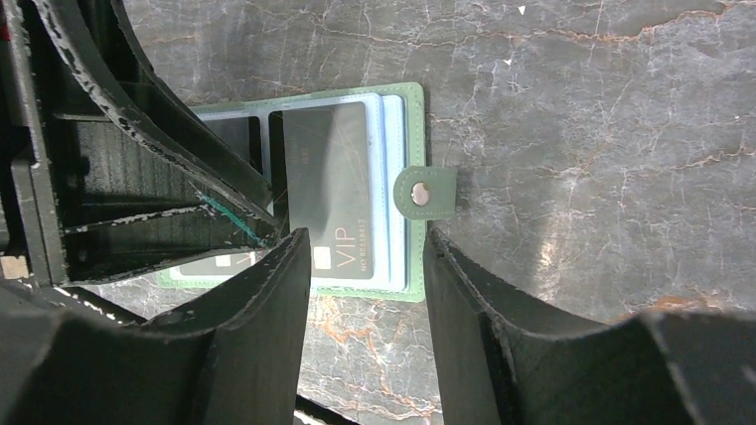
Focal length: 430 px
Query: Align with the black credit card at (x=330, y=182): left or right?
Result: left
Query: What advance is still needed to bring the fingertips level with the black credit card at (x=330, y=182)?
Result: 2.2 in
